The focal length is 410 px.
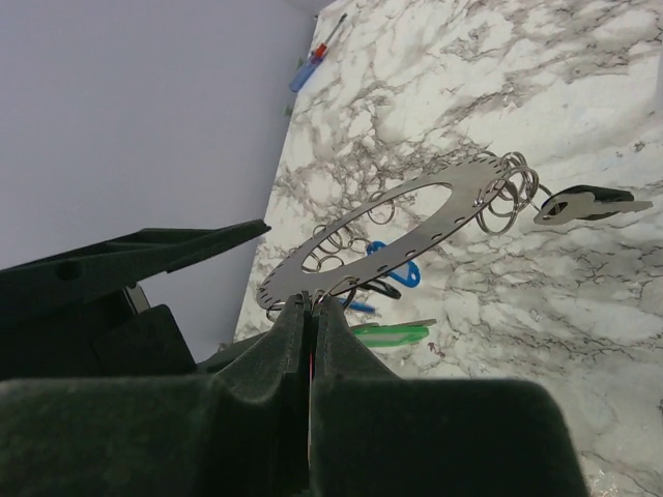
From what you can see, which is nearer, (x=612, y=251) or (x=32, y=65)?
(x=612, y=251)

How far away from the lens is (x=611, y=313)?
11.21 inches

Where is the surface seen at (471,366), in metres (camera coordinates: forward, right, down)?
(0.371, 0.126, 0.105)

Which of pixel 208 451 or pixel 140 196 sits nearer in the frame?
pixel 208 451

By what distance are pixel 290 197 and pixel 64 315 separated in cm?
59.7

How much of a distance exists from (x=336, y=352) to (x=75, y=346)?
5.66 inches

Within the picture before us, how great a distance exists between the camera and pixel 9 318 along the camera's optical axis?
0.485ft

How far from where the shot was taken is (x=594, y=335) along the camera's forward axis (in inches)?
11.47

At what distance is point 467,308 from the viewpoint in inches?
15.20

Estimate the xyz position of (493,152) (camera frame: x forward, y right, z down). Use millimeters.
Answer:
(396, 155, -97)

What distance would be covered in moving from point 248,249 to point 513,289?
0.653m

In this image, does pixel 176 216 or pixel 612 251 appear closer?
pixel 612 251

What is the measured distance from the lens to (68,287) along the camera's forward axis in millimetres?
159

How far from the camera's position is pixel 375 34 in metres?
0.618

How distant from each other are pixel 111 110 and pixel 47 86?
0.319 ft

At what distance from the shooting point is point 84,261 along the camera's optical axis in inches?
6.38

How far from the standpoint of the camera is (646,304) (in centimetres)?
26.8
